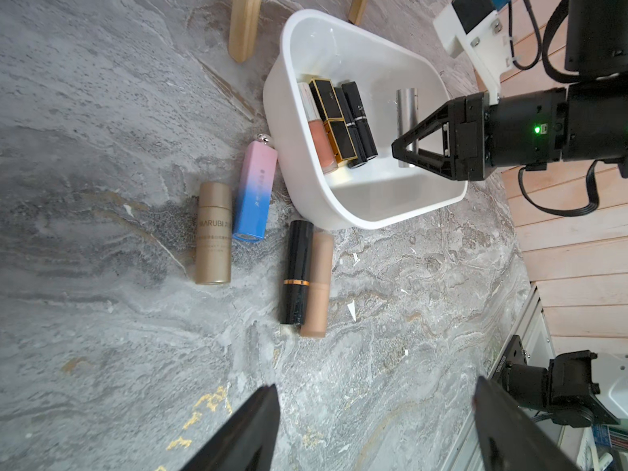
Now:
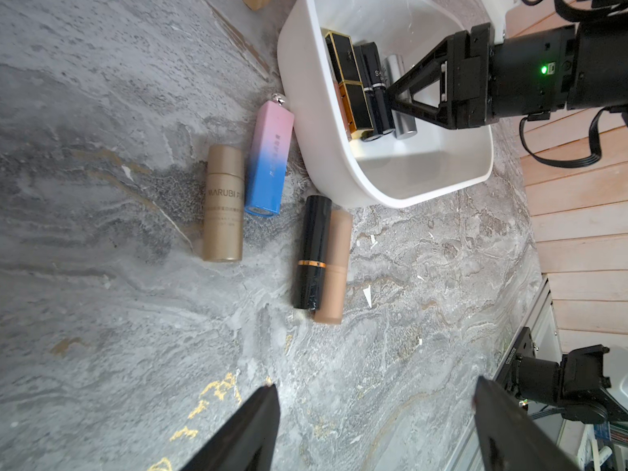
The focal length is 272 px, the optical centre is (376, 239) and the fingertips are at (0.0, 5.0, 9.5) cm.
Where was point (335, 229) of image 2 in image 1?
[317, 251]
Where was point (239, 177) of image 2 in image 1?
[227, 208]
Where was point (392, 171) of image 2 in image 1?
[373, 194]
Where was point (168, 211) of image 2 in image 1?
[164, 242]
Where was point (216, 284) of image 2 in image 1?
[207, 304]
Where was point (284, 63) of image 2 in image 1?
[268, 107]
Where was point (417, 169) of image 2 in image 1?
[397, 192]
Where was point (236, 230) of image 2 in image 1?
[225, 255]
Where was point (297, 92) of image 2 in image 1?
[280, 132]
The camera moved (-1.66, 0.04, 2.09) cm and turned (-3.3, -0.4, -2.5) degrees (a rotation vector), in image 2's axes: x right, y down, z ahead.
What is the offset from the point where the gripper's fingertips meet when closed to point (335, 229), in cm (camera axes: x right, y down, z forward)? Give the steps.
In image 1: (317, 251)
Lens distortion: small
Without the rotation = (317, 251) rotated by (3.3, 0.4, 2.5) degrees = (319, 233)
Shift in x = 319 - 335 = -16 px
Pixels from centre = 319 - 376 = -57 px
Depth = (focal length * move right - pixels from centre * move ahead) / shift = (272 * (-1.66) - (-57) * 2.09) / (-16) = (-451.52 - (-119.13)) / (-16) = -332.39 / (-16) = 20.8 cm
Right of the camera = (x - centre x) * depth / focal length = (335 - 376) * 20.8 / 272 = -3.1 cm
Down from the camera = (y - centre y) * depth / focal length = (229 - 239) * 20.8 / 272 = -0.8 cm
From the fingertips = (right, down, depth) - fingertips = (-3.1, -0.8, 20.8) - (0.0, 5.0, 9.5) = (-3.1, -5.8, 11.3) cm
Between the fingers? no
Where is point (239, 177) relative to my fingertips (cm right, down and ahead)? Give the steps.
In image 1: (227, 208)
Lens distortion: small
Without the rotation = (227, 208) rotated by (3.3, 0.4, 2.5) degrees = (230, 186)
Shift in x = 230 - 239 = -9 px, too small to triangulate
Depth ≈ 16.1 cm
Right of the camera ≈ -8.1 cm
Down from the camera ≈ -3.4 cm
From the fingertips = (right, down, depth) - fingertips = (-8.1, -3.4, 16.1) - (0.0, 5.0, 9.5) = (-8.1, -8.4, 6.6) cm
Between the fingers? no
